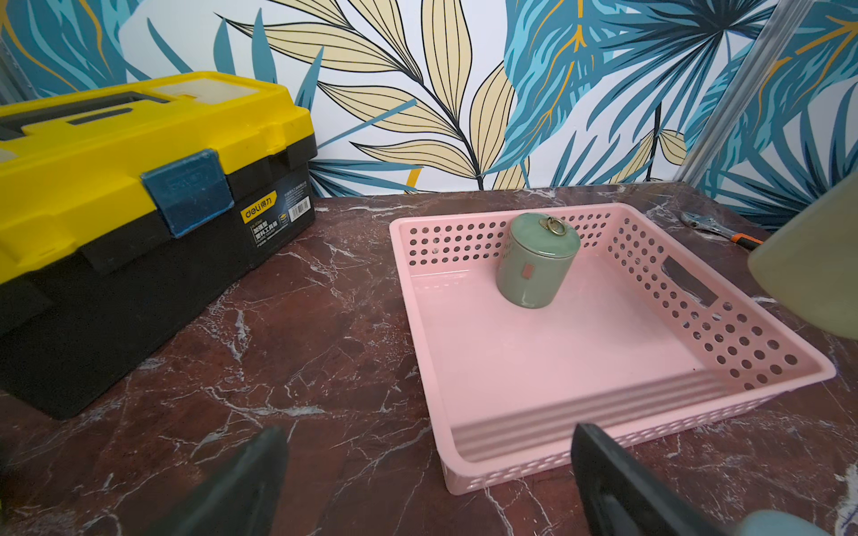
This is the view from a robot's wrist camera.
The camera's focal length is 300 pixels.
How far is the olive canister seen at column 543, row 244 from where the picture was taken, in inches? 13.0 in
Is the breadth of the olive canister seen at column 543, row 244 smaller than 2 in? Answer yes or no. No
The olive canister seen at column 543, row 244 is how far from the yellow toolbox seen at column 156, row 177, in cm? 36.2 cm
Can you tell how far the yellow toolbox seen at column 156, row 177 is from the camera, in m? 0.246 m
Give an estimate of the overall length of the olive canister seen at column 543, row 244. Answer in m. 0.108 m
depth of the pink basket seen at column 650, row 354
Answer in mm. 343 mm
